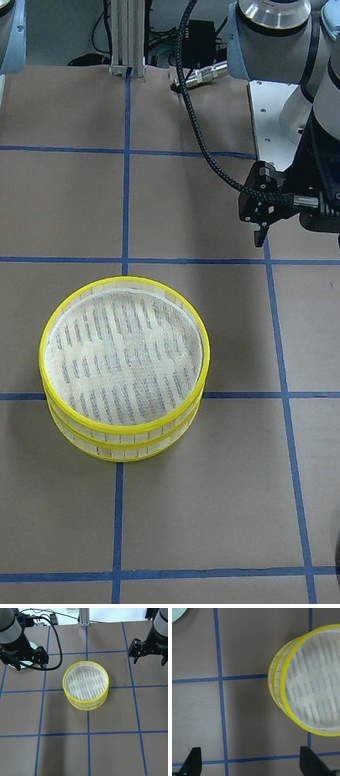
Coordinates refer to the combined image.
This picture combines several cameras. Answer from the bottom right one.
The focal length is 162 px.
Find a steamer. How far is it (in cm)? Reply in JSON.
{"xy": [314, 678], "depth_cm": 35.1}
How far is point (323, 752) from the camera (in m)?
0.470
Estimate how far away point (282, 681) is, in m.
0.312
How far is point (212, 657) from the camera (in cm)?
42.6
